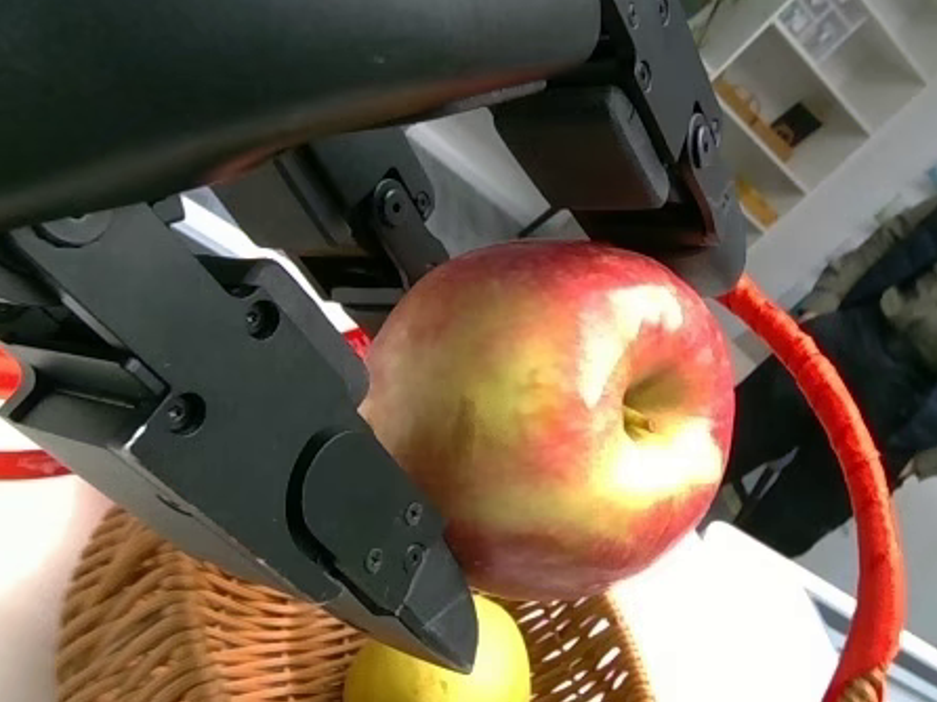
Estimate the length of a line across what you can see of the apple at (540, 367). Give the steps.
Actual size: about 6.0 cm
Edge pixels: (468, 255), (659, 554)
Size in pixels = sqrt((659 - 468)^2 + (554 - 255)^2) = 355 px
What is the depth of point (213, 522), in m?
0.087
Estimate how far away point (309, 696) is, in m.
0.289
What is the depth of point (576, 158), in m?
0.140
